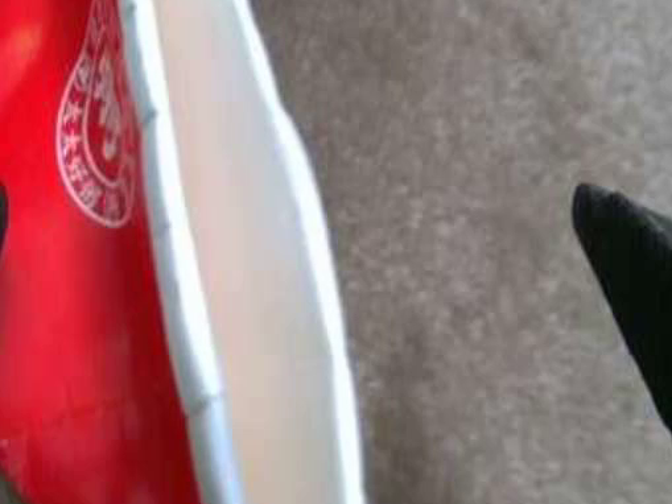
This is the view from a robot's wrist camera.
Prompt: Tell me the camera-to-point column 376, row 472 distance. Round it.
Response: 0.17 metres

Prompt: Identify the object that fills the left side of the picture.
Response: It is a squashed paper cup with a red outside and a white inside.

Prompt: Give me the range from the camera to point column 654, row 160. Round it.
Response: 0.21 metres

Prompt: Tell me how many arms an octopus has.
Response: An octopus has eight arms.

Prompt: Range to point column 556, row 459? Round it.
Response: 0.18 metres

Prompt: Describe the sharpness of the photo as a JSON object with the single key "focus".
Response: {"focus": "blurry"}

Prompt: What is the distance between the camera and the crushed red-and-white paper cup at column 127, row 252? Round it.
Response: 0.12 metres

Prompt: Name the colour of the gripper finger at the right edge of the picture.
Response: Black

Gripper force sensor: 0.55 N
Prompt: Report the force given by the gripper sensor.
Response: The gripper force sensor reads 0.55 N.

